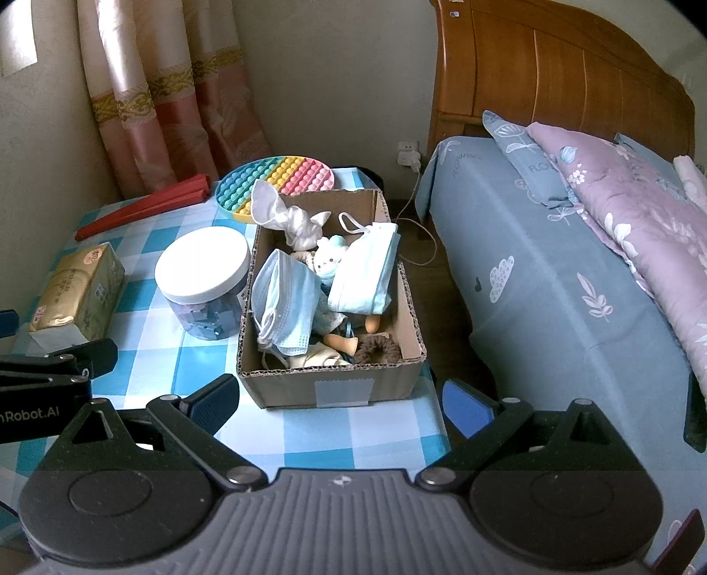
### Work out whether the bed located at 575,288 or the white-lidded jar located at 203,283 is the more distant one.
The bed.

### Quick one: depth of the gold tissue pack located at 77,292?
Approx. 27.2 cm.

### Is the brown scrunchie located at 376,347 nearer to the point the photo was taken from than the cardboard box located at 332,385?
No.

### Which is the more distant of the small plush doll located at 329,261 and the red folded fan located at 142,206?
The red folded fan.

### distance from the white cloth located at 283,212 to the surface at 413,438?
Approx. 24.5 cm.

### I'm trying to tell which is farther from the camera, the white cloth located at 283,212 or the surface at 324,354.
The white cloth located at 283,212.

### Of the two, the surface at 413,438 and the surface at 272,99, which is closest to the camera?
The surface at 413,438.

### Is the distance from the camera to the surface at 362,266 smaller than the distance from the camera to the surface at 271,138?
Yes.

